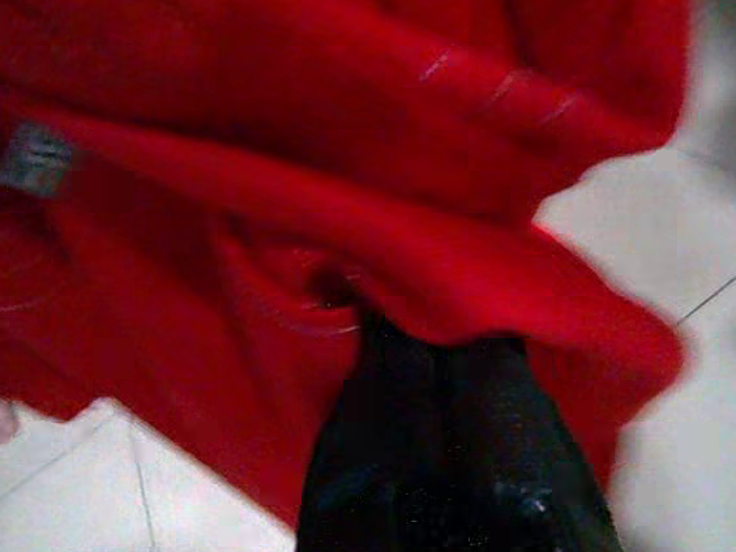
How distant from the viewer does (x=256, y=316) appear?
87mm

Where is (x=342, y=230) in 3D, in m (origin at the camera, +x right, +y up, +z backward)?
(-0.004, 0.007, -0.076)

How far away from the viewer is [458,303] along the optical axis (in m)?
0.07

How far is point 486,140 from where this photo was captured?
0.268 ft

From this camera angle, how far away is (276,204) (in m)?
0.08

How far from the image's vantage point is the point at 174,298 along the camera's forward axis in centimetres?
11.5

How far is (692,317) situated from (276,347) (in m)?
0.78

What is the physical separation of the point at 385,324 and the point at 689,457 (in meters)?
0.70

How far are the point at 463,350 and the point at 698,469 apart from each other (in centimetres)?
69.7

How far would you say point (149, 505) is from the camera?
3.108ft

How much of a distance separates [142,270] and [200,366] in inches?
0.95

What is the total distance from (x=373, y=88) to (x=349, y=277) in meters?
0.03

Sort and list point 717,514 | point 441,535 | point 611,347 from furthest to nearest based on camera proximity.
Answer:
point 717,514
point 611,347
point 441,535

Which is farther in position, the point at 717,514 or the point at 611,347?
the point at 717,514

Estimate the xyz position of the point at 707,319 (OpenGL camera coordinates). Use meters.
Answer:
(0.465, -0.059, -0.702)

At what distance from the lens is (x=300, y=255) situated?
0.08 metres

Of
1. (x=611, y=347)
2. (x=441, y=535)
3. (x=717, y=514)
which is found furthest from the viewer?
(x=717, y=514)

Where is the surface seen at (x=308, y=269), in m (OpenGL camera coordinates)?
(-0.009, 0.001, -0.082)

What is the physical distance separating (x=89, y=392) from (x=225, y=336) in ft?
0.23

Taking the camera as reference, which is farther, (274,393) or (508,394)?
(274,393)

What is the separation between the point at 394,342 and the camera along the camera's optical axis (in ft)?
0.24

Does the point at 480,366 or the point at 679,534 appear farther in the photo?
the point at 679,534

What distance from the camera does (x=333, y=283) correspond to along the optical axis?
0.268 feet
